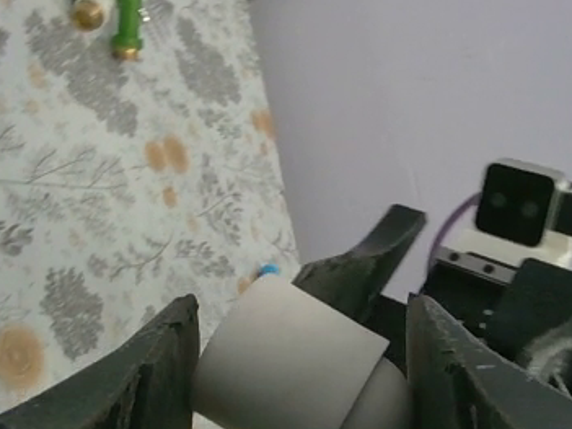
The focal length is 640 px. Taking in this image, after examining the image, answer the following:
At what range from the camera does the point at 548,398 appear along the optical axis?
8.7cm

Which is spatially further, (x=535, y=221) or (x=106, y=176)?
(x=106, y=176)

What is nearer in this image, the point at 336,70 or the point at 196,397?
the point at 196,397

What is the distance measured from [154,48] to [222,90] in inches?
5.43

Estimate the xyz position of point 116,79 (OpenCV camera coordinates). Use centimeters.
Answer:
(-14.6, -11.7, 56.2)

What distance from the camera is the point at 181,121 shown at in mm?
652

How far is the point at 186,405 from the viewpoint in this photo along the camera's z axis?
0.431ft

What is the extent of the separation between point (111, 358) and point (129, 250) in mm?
414

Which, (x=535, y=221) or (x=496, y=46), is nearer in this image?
(x=535, y=221)

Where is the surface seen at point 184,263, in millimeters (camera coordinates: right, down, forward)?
(-91, 45, 582)

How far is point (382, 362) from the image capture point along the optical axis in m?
0.131

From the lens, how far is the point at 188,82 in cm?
69.2

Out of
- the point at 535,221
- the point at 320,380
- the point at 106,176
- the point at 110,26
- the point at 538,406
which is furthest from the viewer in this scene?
the point at 110,26

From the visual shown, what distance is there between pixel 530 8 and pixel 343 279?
2.280 ft

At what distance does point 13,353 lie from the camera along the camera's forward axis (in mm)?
378

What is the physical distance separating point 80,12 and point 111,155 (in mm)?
115

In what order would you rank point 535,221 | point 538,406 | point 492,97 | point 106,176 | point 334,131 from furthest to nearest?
point 334,131 > point 492,97 > point 106,176 > point 535,221 > point 538,406

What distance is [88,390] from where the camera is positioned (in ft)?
0.303

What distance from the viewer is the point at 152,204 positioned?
55.9cm

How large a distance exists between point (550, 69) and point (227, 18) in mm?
425

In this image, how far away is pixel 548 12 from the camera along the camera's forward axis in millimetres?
822

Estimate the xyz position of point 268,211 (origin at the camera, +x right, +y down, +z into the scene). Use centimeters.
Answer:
(-2.2, -0.4, 79.7)

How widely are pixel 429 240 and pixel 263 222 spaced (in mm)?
228
